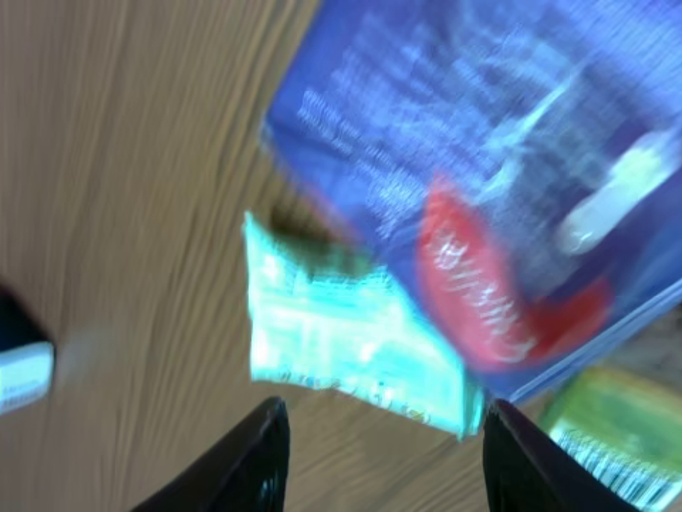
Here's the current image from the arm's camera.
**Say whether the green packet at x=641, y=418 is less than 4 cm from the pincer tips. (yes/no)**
no

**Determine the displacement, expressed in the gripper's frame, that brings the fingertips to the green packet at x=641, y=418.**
right 7.0 cm; down 2.1 cm; forward 2.3 cm

